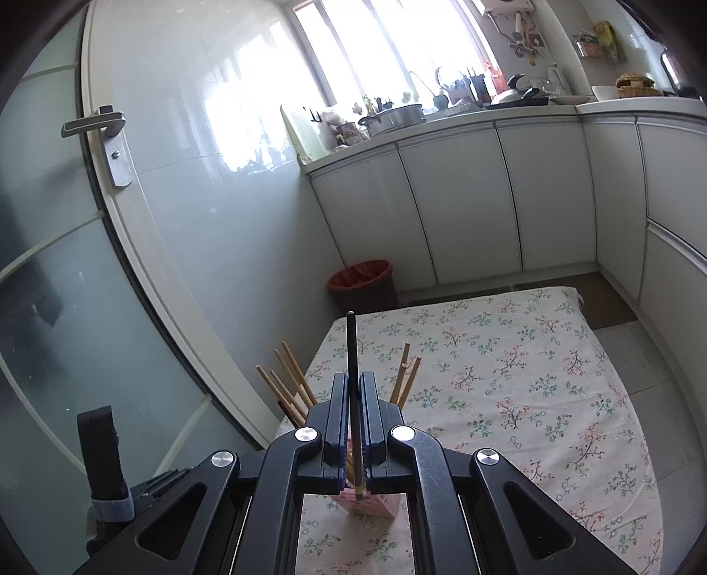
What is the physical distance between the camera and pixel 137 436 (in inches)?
10.69

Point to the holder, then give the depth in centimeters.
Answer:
[380, 504], 24.5 centimeters

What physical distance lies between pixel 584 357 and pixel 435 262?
0.837 meters

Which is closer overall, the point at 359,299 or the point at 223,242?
the point at 223,242

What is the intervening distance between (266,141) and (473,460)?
105.5 cm

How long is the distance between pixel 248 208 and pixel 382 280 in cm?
51.0

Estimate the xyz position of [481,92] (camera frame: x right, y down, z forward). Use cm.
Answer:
(69.1, -118.9, 100.4)

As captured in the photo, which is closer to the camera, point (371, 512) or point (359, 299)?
point (371, 512)

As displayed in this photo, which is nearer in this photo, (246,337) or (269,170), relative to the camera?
(246,337)

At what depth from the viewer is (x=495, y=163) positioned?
81.7 centimetres

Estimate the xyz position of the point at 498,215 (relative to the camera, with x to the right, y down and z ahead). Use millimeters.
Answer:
(568, -379, 925)

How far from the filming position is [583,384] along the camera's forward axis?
30.1 cm

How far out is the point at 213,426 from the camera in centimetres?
40.7

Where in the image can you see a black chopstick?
(352,345)

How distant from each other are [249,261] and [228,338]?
0.757 ft

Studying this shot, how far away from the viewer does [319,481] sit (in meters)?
0.065

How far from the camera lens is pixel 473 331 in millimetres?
511

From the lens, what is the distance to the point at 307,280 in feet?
3.167

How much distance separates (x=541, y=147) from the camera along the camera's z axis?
71.3cm
